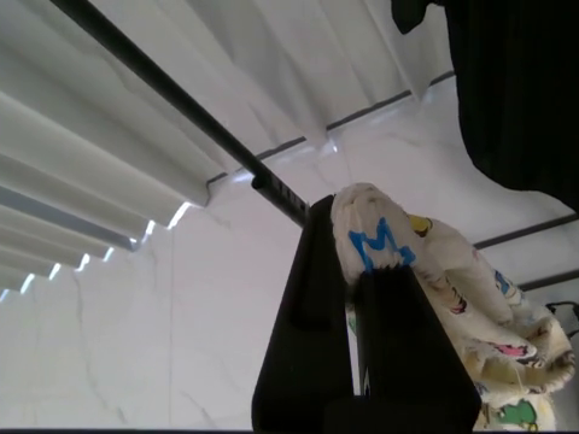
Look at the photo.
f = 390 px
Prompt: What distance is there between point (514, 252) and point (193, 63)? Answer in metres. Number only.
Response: 1.05

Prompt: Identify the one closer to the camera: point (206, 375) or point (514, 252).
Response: point (514, 252)

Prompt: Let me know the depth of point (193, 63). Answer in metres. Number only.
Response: 1.16

